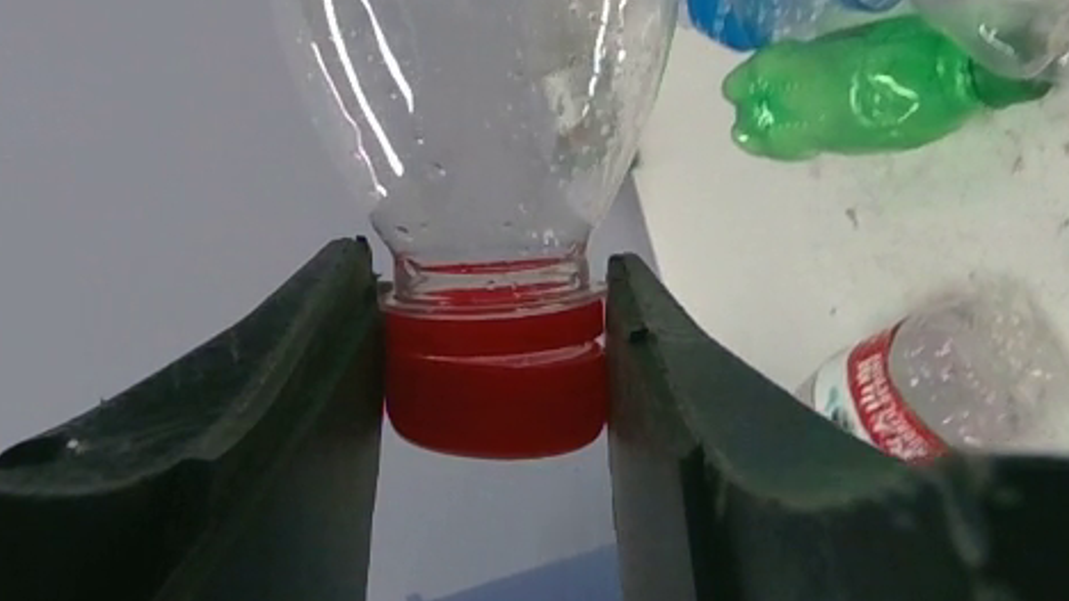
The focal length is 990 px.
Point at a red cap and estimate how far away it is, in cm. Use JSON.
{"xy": [494, 380], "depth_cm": 12.2}
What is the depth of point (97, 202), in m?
0.703
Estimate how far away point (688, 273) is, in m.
0.759
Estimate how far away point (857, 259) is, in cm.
54.6
